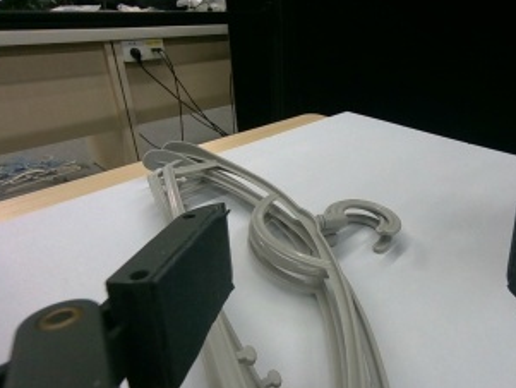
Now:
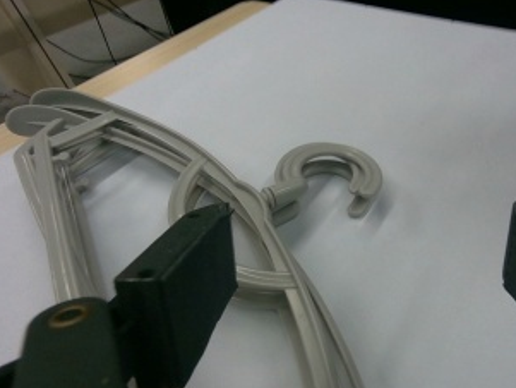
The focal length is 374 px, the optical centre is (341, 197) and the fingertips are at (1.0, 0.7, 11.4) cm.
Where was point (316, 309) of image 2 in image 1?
[349, 290]
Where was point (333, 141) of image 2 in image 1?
[367, 199]
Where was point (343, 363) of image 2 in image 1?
[366, 335]
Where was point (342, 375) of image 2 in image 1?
[365, 346]
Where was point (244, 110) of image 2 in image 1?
[303, 177]
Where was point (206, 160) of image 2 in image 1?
[278, 195]
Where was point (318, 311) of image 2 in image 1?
[350, 292]
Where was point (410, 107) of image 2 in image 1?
[428, 191]
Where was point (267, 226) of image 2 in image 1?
[318, 234]
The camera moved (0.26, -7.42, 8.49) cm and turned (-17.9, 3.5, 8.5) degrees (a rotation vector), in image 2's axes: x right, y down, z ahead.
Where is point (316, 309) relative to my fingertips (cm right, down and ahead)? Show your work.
Same point in image 1: (349, 290)
Lens distortion: small
With the camera's turn undone = (349, 290) rotated by (17.9, -3.5, -8.5) degrees = (331, 171)
Parallax in y = 171 − 309 = -138 px
Pixels from centre = 171 − 197 = -26 px
Depth = (focal length × move down − pixels from centre × move ahead) ÷ parallax = (374 × (-7.42) − (-26) × 8.49) ÷ (-138) = (-2775.08 − (-220.74)) ÷ (-138) = -2554.34 ÷ (-138) = 18.5 cm
Right of the camera = (x − centre x) × depth ÷ focal length = (316 − 341) × 18.5 ÷ 374 = -1.2 cm
Down from the camera = (y − centre y) × depth ÷ focal length = (309 − 197) × 18.5 ÷ 374 = 5.5 cm
Offset = (right, down, depth) − fingertips = (-1.2, 5.5, 18.5) − (1.0, 0.7, 11.4) = (-2.2, 4.8, 7.1) cm
Is that point where the fingertips would close? no
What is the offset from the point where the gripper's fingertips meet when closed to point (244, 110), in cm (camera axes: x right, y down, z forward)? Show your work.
Same point in image 1: (303, 177)
Lens distortion: small
With the camera's turn undone = (303, 177) rotated by (17.9, -3.5, -8.5) degrees = (264, 62)
Parallax in y = 62 − 110 = -48 px
Pixels from centre = 62 − 197 = -135 px
Depth = (focal length × move down − pixels from centre × move ahead) ÷ parallax = (374 × (-7.42) − (-135) × 8.49) ÷ (-48) = (-2775.08 − (-1146.15)) ÷ (-48) = -1628.93 ÷ (-48) = 33.9 cm
Right of the camera = (x − centre x) × depth ÷ focal length = (244 − 341) × 33.9 ÷ 374 = -8.8 cm
Down from the camera = (y − centre y) × depth ÷ focal length = (110 − 197) × 33.9 ÷ 374 = -7.9 cm
Offset = (right, down, depth) − fingertips = (-8.8, -7.9, 33.9) − (1.0, 0.7, 11.4) = (-9.8, -8.6, 22.5) cm
Is that point where the fingertips would close? no
